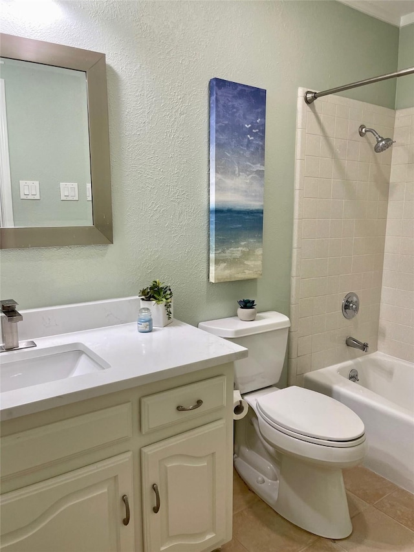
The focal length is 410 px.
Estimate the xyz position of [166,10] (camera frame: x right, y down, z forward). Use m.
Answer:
(-0.16, -1.05, 1.61)

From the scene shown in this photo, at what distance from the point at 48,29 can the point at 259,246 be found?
1.21m

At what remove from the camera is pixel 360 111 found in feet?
7.59

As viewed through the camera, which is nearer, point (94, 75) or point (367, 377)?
point (94, 75)

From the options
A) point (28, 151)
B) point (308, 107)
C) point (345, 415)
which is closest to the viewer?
point (28, 151)

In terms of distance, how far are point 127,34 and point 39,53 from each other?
0.35m

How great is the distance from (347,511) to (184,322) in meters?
1.01

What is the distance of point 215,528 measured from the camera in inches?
54.9

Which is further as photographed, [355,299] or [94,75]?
[355,299]

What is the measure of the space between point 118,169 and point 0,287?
1.99ft

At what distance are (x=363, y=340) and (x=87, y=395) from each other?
2017mm

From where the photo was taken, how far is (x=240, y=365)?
1.84m

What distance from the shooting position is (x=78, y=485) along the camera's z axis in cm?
108

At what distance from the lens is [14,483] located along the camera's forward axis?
99cm

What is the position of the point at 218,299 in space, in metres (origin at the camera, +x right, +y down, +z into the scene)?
(0.05, 0.11, 1.95)

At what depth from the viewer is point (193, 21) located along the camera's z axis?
169cm

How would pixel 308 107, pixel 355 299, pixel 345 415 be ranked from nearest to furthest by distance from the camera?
pixel 345 415 < pixel 308 107 < pixel 355 299

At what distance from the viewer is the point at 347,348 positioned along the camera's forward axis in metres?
2.48

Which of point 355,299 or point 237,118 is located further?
point 355,299

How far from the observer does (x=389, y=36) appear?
2395 mm

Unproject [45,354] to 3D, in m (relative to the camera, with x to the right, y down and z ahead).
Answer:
(-0.53, 0.26, 1.35)

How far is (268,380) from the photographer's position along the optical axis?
1.96 meters

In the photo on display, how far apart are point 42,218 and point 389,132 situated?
208cm
